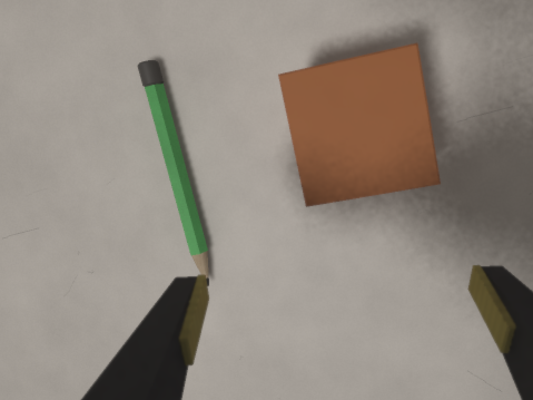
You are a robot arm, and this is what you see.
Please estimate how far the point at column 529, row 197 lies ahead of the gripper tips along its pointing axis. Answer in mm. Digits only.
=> 67
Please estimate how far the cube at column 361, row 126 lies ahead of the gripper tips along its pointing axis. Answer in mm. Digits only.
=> 44
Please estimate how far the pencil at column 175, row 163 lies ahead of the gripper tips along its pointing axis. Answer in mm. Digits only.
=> 89
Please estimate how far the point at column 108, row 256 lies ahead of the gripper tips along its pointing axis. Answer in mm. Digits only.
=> 90
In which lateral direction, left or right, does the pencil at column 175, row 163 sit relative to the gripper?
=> left
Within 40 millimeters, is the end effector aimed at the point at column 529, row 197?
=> No.
